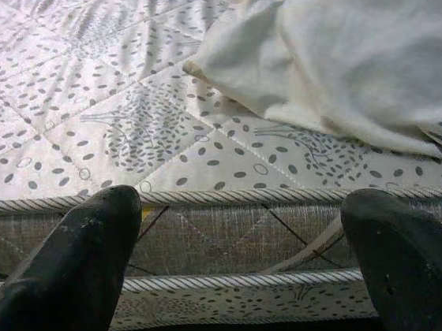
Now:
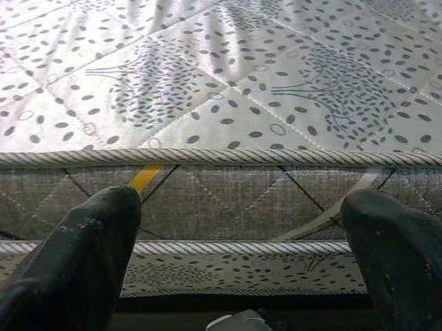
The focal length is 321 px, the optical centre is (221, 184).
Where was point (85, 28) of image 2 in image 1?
[80, 76]
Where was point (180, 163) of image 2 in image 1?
[169, 205]
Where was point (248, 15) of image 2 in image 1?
hidden
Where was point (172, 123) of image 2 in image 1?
[162, 166]
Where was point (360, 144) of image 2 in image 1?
[338, 181]
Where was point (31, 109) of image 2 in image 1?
[29, 155]
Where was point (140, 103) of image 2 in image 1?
[131, 148]
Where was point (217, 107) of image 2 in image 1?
[203, 149]
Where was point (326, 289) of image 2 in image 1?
[318, 316]
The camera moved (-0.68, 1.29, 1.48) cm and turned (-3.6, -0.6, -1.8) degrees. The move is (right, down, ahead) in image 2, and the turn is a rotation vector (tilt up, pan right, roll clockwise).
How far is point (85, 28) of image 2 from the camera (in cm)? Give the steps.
In image 1: (80, 76)
Lens distortion: small
With the camera's turn undone = (80, 76) rotated by (3.6, 0.6, 1.8) degrees = (85, 49)
Disparity in y = 49 - 28 = 21 px
Pixels from centre = 49 - 184 = -135 px
Depth = (focal length * move down - pixels from centre * move ahead) / disparity = (321 * 1.29 - (-135) * 1.48) / 21 = (414.09 - (-199.8)) / 21 = 613.89 / 21 = 29.2 cm
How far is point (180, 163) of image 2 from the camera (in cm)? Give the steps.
In image 1: (169, 205)
Lens distortion: small
With the camera's turn undone = (169, 205) rotated by (3.6, 0.6, 1.8) degrees = (172, 183)
Disparity in y = 183 - 163 = 20 px
Pixels from centre = 183 - 184 = -1 px
Depth = (focal length * move down - pixels from centre * move ahead) / disparity = (321 * 1.29 - (-1) * 1.48) / 20 = (414.09 - (-1.48)) / 20 = 415.57 / 20 = 20.8 cm
